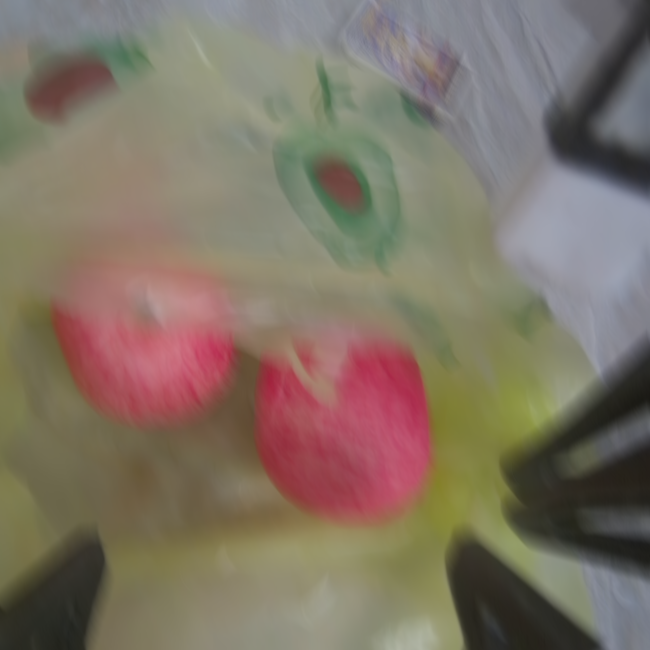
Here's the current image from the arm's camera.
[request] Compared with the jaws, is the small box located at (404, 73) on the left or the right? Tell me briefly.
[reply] The answer is right.
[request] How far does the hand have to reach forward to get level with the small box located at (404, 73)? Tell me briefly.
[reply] Around 0.254 meters to go.
